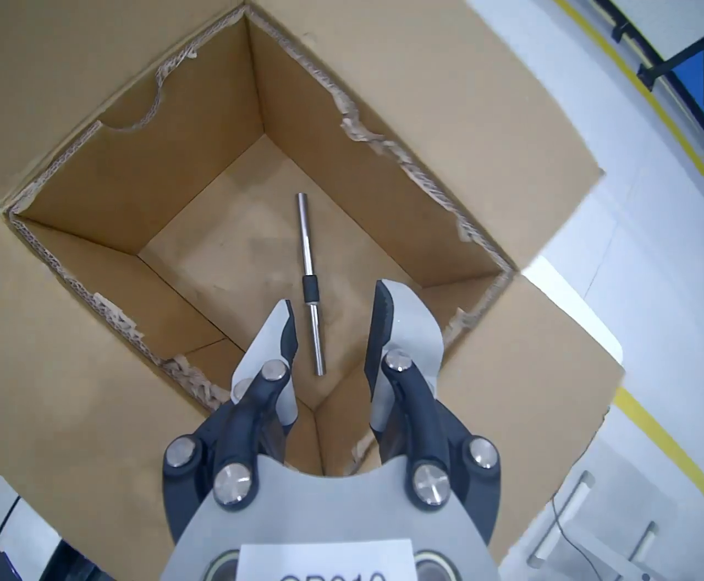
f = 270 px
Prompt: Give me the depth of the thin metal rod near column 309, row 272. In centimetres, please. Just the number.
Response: 33

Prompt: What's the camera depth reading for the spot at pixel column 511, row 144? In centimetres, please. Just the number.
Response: 22

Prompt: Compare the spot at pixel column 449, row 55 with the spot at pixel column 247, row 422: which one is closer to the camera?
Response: spot at pixel column 247, row 422

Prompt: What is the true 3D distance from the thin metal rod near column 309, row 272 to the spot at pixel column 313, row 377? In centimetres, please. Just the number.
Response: 13

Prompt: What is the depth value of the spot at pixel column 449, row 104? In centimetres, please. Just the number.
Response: 21

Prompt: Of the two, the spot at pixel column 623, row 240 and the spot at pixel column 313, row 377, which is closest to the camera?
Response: spot at pixel column 313, row 377

